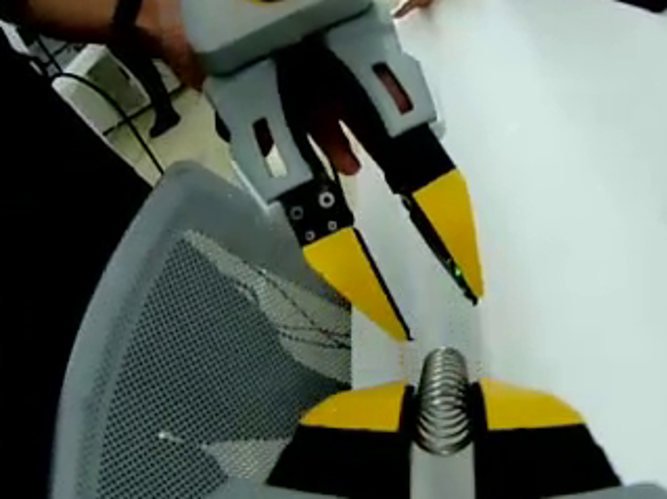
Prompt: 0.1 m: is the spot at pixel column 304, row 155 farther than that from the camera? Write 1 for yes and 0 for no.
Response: 1

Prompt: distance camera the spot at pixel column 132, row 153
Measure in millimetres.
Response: I'd estimate 3031 mm.

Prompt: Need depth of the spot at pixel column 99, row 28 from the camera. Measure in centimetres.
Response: 24 cm from the camera.

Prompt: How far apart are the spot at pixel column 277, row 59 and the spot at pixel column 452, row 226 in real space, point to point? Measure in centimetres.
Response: Best guess: 10 cm.

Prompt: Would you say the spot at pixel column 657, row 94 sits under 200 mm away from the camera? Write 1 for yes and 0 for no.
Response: 0

